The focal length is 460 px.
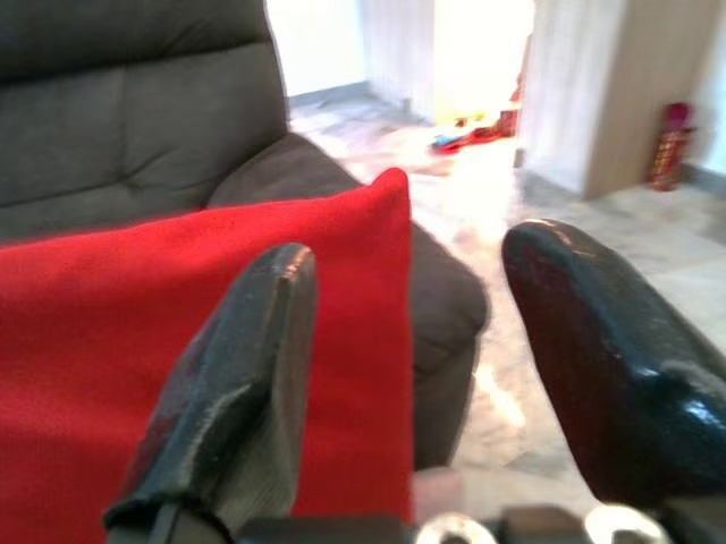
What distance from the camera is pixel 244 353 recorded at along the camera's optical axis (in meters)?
0.062

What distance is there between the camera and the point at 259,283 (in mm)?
75

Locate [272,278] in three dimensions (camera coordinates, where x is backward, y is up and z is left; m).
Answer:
(-0.075, -0.002, 0.015)

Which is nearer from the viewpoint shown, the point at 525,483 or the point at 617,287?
the point at 617,287

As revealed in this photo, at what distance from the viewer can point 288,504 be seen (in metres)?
0.068

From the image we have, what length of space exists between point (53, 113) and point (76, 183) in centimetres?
12.1

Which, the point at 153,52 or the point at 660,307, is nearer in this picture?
the point at 660,307

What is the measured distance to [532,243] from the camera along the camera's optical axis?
0.086 m

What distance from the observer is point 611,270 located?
0.071m

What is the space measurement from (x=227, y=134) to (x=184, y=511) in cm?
87.6

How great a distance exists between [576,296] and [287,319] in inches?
1.75

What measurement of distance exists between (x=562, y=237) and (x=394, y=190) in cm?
13.0

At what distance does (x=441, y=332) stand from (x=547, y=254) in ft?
1.340

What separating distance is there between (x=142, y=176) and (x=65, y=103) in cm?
17.0

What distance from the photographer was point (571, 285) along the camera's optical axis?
72 mm

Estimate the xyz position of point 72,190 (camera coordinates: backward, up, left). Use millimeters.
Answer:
(-807, 130, 519)

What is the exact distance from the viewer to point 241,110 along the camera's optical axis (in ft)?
2.816

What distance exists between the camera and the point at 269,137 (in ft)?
2.971

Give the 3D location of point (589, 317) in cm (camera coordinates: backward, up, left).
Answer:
(-6.7, -0.8, -3.3)

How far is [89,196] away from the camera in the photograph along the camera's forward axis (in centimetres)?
81.3
